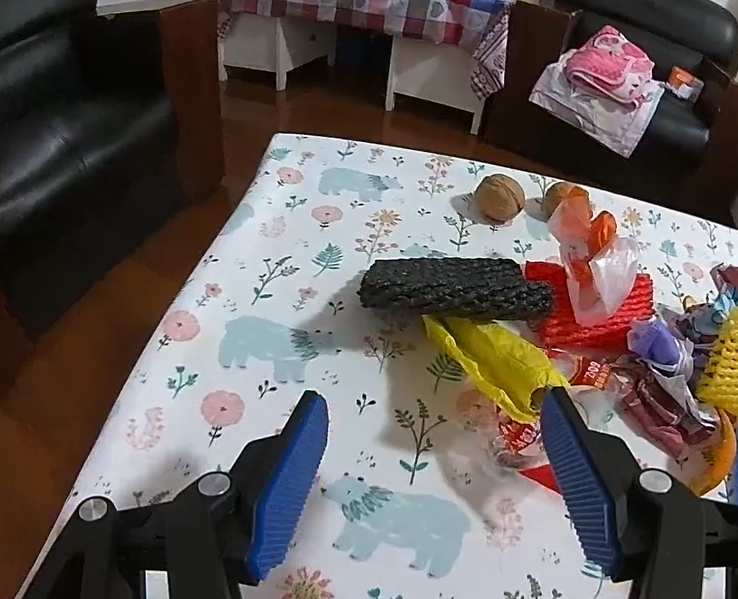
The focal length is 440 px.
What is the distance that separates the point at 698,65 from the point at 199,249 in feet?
6.059

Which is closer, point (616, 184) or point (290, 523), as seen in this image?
point (290, 523)

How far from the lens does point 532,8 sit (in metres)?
1.080

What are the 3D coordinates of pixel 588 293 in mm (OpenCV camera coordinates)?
(122, -3, 227)

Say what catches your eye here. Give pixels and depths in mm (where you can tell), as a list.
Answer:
- black sofa (25, 123)
- orange plastic bag (585, 231): 234 mm
- yellow bag (499, 364): 188 mm
- flowered table (269, 346): 241 mm
- black foam net (452, 292)
- red net (606, 310)

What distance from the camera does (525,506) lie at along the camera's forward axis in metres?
0.181

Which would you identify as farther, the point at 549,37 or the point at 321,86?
the point at 321,86

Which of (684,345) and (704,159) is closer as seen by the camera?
(684,345)

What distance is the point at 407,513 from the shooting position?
18.0 centimetres

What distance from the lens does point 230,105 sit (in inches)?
65.51

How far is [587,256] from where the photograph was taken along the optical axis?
0.236 m

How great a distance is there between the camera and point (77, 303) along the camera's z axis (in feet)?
2.863

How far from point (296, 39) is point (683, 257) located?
1.840m

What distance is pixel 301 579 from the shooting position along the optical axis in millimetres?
156

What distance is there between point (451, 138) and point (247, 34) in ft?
3.413

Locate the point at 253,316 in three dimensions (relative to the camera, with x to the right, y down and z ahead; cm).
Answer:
(-6.8, 1.0, 25.5)

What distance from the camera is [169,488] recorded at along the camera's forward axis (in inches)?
7.01
